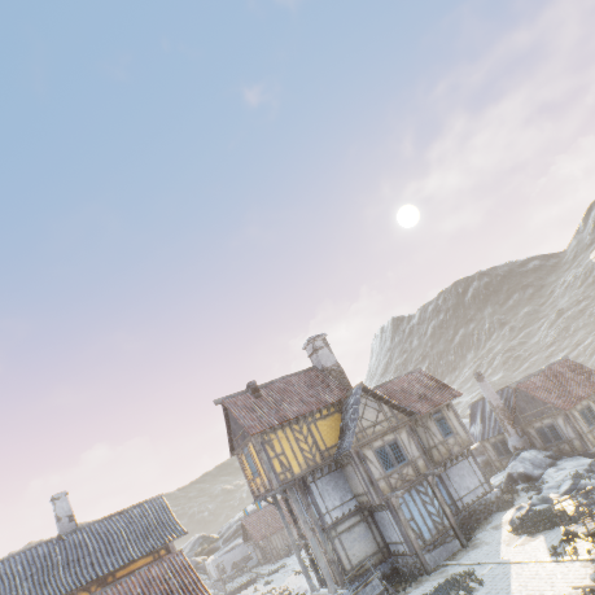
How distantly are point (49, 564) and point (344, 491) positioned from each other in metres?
16.3

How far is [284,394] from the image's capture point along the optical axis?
2480cm

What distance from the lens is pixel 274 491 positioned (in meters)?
21.1

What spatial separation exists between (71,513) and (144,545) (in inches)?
193

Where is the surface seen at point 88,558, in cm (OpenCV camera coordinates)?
(-1156, 1458, 2193)

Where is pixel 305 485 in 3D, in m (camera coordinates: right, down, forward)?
(0.45, 10.44, 21.69)

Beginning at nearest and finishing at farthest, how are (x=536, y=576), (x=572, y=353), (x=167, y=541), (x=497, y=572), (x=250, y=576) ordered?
(x=536, y=576)
(x=497, y=572)
(x=167, y=541)
(x=250, y=576)
(x=572, y=353)

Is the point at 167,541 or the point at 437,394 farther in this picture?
the point at 437,394

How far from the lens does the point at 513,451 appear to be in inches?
1186

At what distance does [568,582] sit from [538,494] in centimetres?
1113

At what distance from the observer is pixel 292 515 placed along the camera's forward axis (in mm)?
23316

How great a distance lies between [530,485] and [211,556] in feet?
164

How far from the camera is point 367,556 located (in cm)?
2067

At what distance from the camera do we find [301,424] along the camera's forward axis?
75.4 feet

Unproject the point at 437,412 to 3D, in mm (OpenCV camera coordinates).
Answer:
(8951, 7507, 25382)

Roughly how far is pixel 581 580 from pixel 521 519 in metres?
7.61

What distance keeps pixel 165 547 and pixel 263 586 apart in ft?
56.0

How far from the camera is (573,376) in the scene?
31.0 metres

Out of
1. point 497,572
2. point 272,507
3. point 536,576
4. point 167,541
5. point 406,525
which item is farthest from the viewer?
point 272,507

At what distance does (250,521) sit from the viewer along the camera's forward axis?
47.7 meters

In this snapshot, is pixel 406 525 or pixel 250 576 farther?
pixel 250 576

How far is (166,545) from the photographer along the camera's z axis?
76.7 feet

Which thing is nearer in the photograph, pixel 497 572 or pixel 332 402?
pixel 497 572
